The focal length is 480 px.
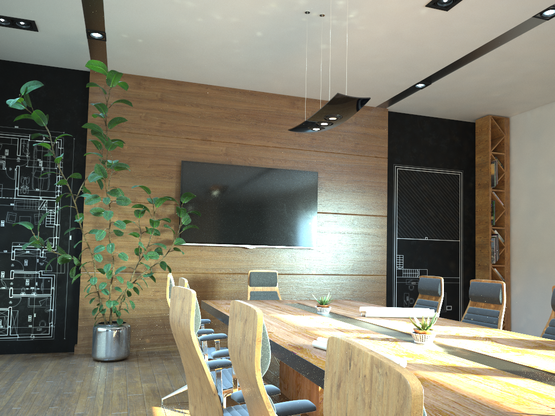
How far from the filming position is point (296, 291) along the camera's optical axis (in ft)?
23.3

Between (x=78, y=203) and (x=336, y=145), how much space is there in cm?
380

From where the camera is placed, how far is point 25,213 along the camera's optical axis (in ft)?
20.0

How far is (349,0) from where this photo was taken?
14.8ft

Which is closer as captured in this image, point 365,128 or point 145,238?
point 145,238

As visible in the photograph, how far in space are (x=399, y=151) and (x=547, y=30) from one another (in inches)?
121

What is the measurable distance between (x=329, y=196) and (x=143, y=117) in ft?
9.60

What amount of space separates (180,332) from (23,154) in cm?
490

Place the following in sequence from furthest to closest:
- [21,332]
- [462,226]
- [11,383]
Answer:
[462,226] > [21,332] > [11,383]

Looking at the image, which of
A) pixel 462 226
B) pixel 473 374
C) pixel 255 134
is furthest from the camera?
pixel 462 226

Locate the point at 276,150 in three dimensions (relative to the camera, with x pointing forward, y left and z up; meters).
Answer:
(7.09, 0.02, 1.18)

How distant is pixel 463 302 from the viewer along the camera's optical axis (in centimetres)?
811

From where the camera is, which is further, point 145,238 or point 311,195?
point 311,195

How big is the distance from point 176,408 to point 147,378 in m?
1.08

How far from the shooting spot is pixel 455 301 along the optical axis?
8062 mm

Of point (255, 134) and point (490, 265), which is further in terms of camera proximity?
point (490, 265)

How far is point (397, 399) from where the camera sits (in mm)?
693

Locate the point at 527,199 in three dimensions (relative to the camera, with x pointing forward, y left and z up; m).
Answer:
(7.60, -3.96, 0.48)

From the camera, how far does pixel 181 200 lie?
20.9ft

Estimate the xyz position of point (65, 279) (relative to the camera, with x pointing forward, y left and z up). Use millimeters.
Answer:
(6214, 2746, -642)

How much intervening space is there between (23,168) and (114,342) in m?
2.53

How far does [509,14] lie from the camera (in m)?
4.70

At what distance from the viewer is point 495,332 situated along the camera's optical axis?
10.9 ft
